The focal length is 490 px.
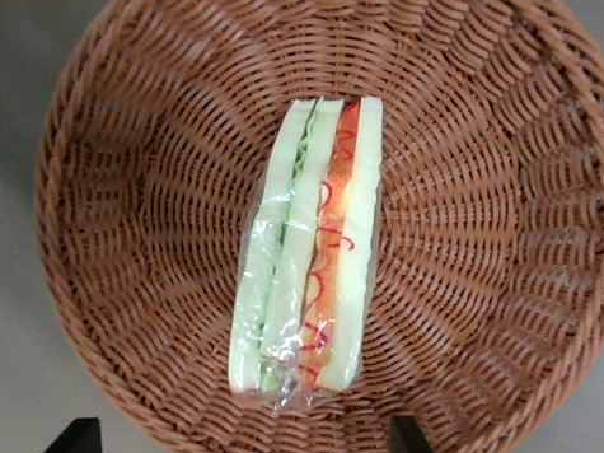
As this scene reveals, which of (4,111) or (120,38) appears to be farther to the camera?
(4,111)

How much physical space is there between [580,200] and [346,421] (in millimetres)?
174

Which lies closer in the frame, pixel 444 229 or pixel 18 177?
pixel 444 229

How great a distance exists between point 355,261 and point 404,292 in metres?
0.09

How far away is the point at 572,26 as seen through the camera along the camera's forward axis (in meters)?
0.21

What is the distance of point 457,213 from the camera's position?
0.888 ft

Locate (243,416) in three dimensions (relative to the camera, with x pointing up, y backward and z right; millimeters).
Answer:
(-112, -284, -35)

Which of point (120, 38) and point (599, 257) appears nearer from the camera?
point (599, 257)

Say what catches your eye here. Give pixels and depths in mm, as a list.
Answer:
- basket (496, 242): 269 mm

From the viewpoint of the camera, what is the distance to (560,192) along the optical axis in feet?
0.81

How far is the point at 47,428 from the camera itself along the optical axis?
337mm

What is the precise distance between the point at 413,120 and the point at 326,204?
9.1 centimetres

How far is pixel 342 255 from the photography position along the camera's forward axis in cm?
19.9

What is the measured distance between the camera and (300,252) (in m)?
0.20

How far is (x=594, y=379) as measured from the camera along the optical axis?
0.29m

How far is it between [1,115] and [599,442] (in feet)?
1.38

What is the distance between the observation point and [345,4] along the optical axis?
0.26 metres

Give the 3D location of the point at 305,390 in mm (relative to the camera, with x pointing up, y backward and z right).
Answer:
(-59, -175, 1)
